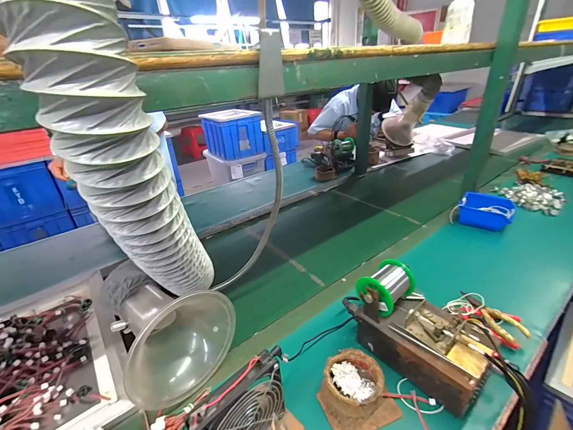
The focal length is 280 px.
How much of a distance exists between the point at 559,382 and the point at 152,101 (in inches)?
46.55

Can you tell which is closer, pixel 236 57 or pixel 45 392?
pixel 236 57

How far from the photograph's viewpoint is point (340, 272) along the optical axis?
0.840m

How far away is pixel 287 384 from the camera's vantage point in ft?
1.491

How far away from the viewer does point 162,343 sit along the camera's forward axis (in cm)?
47.9

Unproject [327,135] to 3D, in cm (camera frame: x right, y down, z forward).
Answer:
(25.5, -49.4, 175.7)

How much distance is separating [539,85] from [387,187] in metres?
1.667

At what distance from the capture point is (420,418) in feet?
1.312

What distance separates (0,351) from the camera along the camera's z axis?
505 millimetres

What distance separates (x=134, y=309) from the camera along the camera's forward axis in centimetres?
47.4

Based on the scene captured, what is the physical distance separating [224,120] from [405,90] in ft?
6.001

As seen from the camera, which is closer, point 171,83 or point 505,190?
point 171,83

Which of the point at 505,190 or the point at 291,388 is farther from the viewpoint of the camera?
the point at 505,190

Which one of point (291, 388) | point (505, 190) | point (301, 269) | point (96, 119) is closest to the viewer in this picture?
point (96, 119)

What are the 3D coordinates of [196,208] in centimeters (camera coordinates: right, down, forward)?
(-33.2, -2.4, 105.0)

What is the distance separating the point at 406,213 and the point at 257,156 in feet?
6.375

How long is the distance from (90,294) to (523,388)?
0.857m

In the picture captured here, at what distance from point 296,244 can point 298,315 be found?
31.0 cm

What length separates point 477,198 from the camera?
0.868 meters

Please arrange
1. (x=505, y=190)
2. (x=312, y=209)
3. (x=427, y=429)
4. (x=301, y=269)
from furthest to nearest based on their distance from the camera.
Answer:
(x=505, y=190) → (x=312, y=209) → (x=301, y=269) → (x=427, y=429)

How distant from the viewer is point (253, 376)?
1.155ft

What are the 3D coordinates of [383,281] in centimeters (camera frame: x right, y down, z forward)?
(17.4, 11.9, 50.7)

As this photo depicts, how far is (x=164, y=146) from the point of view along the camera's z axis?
1124mm
